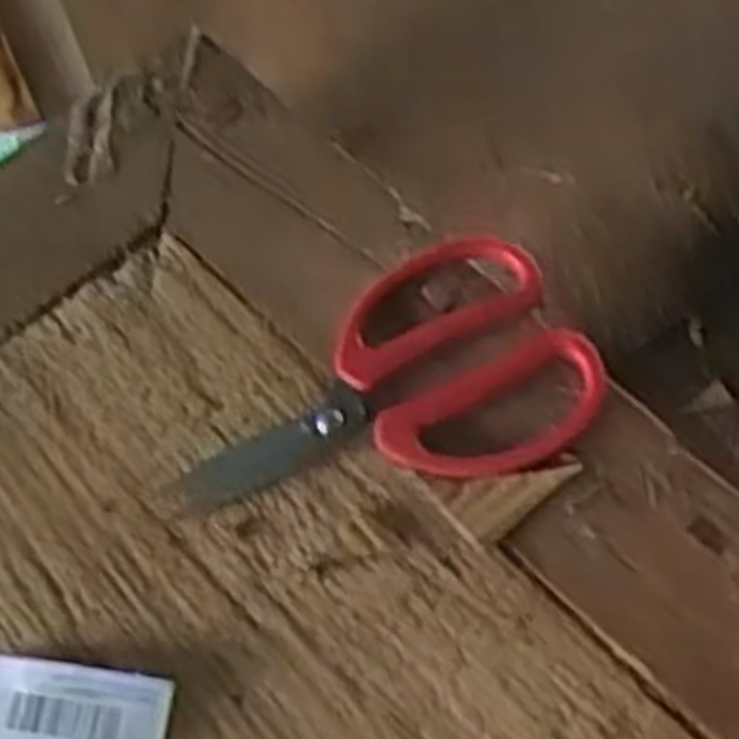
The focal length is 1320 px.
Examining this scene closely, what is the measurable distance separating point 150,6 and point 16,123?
593 mm

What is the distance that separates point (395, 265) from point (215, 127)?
0.115 m

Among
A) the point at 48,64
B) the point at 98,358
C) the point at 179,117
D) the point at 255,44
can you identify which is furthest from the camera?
the point at 255,44

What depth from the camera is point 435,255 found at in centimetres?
58.0

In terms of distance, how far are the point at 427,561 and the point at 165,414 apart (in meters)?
0.125

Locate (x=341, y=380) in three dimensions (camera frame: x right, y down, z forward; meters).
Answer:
(-0.012, 0.004, 0.552)

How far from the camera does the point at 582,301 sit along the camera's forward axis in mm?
1309

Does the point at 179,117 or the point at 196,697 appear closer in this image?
the point at 196,697

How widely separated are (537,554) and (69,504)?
18.9 cm

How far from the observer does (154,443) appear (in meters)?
0.549

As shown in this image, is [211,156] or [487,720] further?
[211,156]

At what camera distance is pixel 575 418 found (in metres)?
0.546

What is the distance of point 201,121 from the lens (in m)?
0.623

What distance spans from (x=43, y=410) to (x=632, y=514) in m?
0.247

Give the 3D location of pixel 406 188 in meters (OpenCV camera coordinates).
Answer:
(0.043, -0.207, 1.498)

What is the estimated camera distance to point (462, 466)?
0.537 metres

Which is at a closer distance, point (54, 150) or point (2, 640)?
point (2, 640)

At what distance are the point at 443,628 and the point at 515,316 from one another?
0.137 m

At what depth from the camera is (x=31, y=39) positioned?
979mm

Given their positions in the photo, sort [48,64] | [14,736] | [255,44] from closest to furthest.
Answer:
[14,736]
[48,64]
[255,44]

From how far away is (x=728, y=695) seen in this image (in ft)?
1.661

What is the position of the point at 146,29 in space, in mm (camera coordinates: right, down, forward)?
(-271, -412, 1576)

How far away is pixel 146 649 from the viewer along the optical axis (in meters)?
0.513
